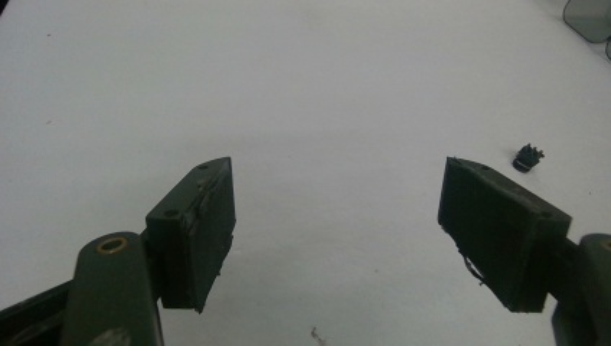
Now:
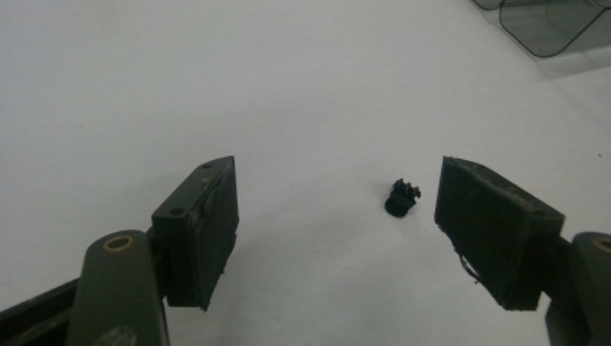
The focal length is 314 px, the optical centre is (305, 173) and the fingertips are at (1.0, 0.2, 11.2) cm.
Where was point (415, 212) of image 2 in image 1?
[536, 171]
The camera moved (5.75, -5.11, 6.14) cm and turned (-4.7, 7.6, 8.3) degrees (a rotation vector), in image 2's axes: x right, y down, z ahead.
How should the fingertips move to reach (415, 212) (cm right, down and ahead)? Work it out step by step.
Match in image 1: (536, 171)
Lens distortion: small
Without the rotation = (536, 171) rotated by (4.7, -7.6, -8.3) degrees = (475, 118)
Disparity in y = 118 - 212 = -94 px
Pixels from centre = 118 - 173 = -55 px
Depth = (focal length · move down - pixels from centre · move ahead) / disparity = (314 · (-5.11) - (-55) · 6.14) / (-94) = (-1604.54 - (-337.7)) / (-94) = -1266.84 / (-94) = 13.5 cm
Right of the camera = (x - centre x) · depth / focal length = (415 - 305) · 13.5 / 314 = 4.7 cm
Down from the camera = (y - centre y) · depth / focal length = (212 - 173) · 13.5 / 314 = 1.7 cm
Offset = (right, down, depth) - fingertips = (4.7, 1.7, 13.5) - (1.0, 0.2, 11.2) = (3.7, 1.5, 2.3) cm
Between the fingers? no
